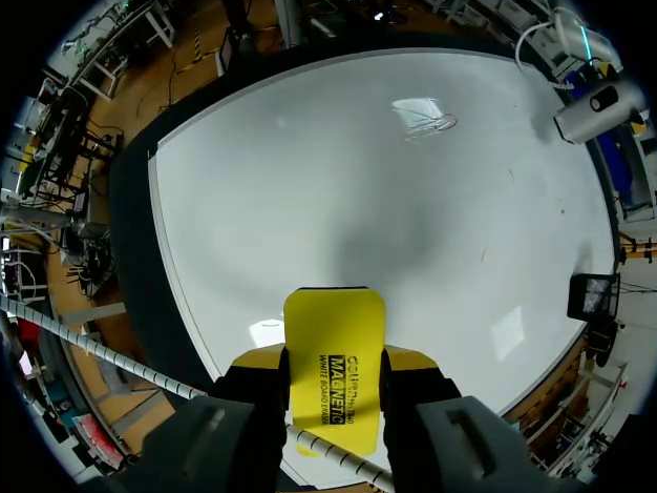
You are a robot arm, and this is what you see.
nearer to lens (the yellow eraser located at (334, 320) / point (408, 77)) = The yellow eraser located at (334, 320)
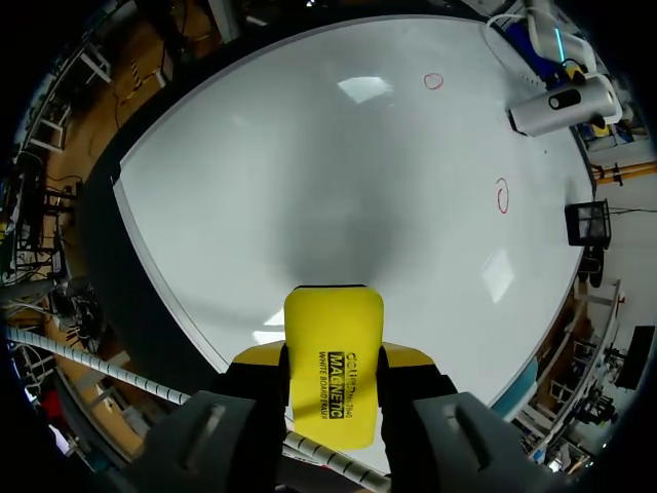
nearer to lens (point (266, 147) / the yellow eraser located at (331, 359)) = The yellow eraser located at (331, 359)
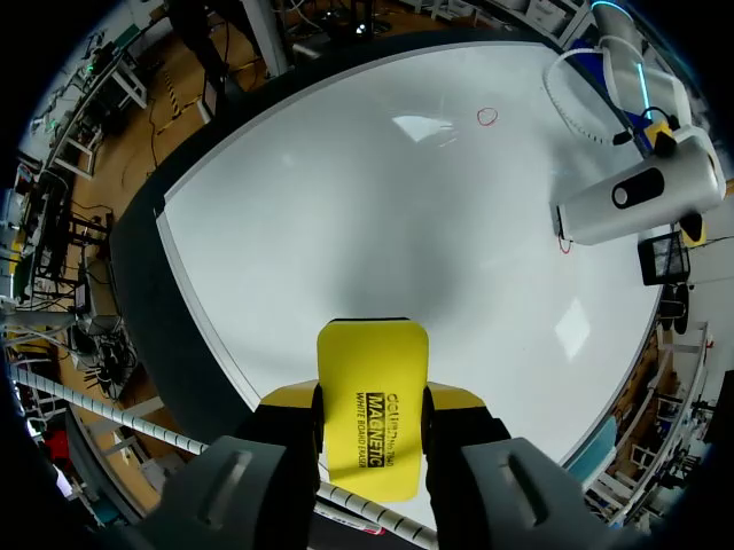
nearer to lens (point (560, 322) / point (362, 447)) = Point (362, 447)
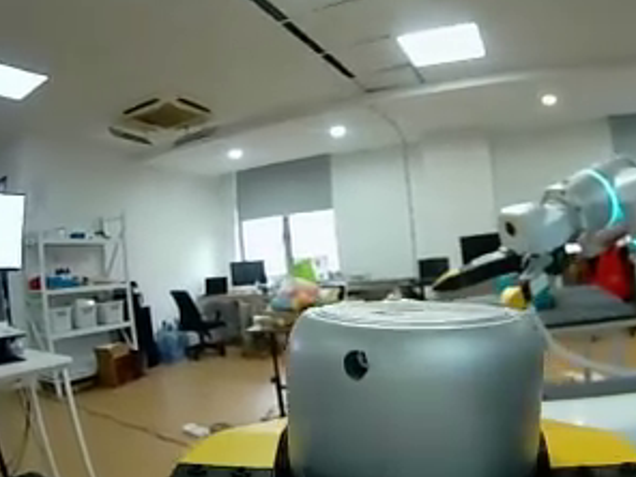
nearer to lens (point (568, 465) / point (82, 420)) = Point (568, 465)
